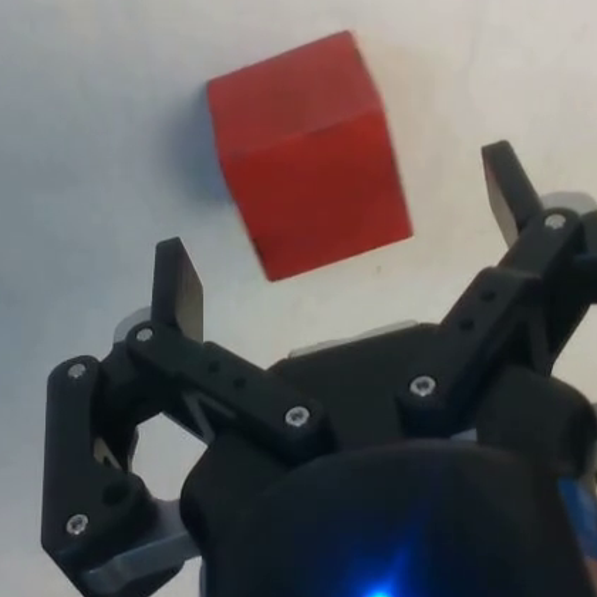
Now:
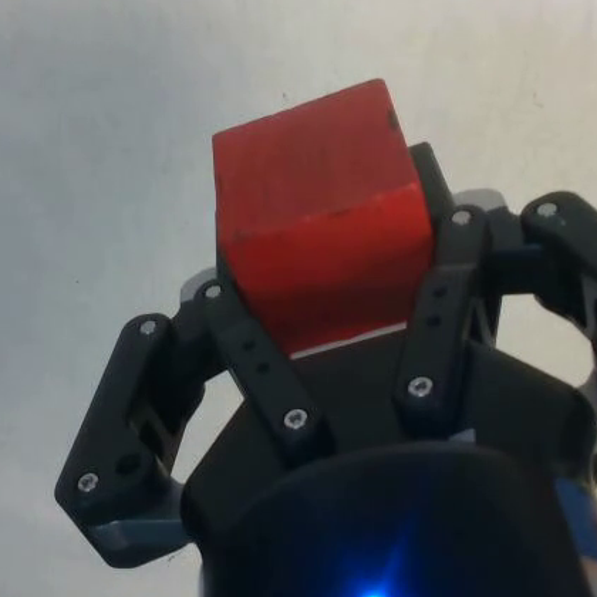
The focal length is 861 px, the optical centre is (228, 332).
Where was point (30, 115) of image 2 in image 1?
out of view
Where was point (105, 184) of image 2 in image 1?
[66, 287]
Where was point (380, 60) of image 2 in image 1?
hidden
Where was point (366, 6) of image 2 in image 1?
hidden
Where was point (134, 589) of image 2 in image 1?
out of view
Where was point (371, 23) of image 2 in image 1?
hidden
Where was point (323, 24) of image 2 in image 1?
hidden
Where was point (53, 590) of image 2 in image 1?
out of view
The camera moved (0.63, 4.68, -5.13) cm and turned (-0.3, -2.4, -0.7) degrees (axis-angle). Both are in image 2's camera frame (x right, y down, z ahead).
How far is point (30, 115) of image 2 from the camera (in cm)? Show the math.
In image 1: out of view, so can't triangulate
Estimated depth ~ 36.4 cm
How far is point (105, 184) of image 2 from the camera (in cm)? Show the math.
In image 1: (66, 287)
Lens distortion: small
Corrected for the turn = (66, 287) rotated by (0.3, 2.4, 0.7) degrees = (104, 281)
Shift in y = 281 - 184 = 97 px
Pixels from centre = 281 - 332 = -51 px
Depth = (focal length * move down - pixels from centre * move ahead) / shift = (861 * 4.68 - (-51) * (-5.13)) / 97 = (4029.48 - 261.63) / 97 = 3767.85 / 97 = 38.8 cm
